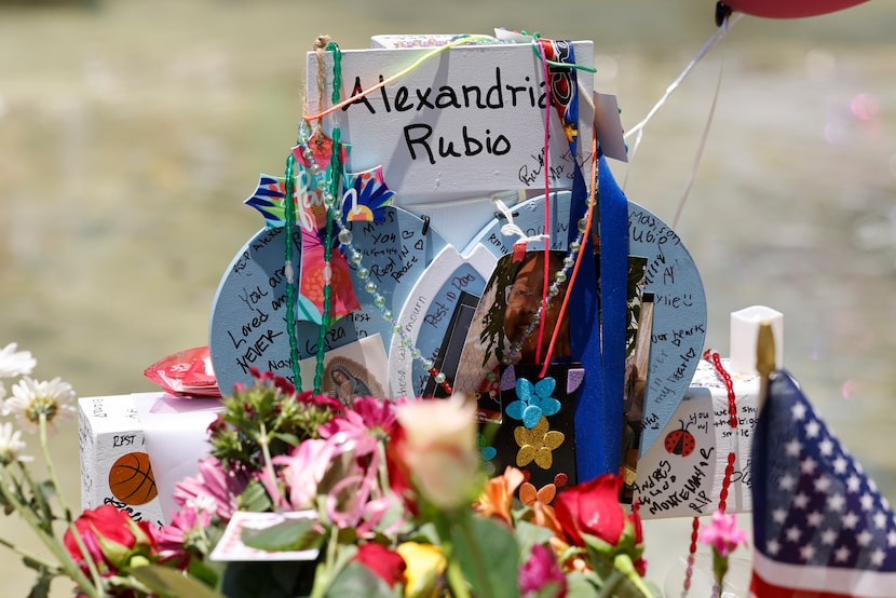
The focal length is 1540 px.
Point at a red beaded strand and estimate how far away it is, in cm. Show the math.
Position in the image: (729, 465)
Opposite edges: (683, 597), (720, 357)
Size in the image = sqrt((720 - 683)^2 + (597 - 357)^2) = 243 px
Actual size: about 21.3 cm
Depth = focal length * actual size / size in the image = 1540 * 21.3 / 243 = 135.0 cm
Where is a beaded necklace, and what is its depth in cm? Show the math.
Position in the image: (356, 257)
Opposite edges: (298, 134), (505, 364)
Size in the image = sqrt((505 - 298)^2 + (364 - 134)^2) = 309 px
Actual size: about 23.7 cm
Depth = focal length * actual size / size in the image = 1540 * 23.7 / 309 = 118.1 cm
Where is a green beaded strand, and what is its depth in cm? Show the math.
Position in the image: (330, 214)
Opposite edges: (317, 392), (337, 45)
Size in the image = sqrt((337 - 317)^2 + (392 - 45)^2) = 348 px
Actual size: about 26.2 cm
Depth = focal length * actual size / size in the image = 1540 * 26.2 / 348 = 115.9 cm
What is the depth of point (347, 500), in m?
0.91
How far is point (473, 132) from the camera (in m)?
1.21
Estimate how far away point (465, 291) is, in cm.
120.7
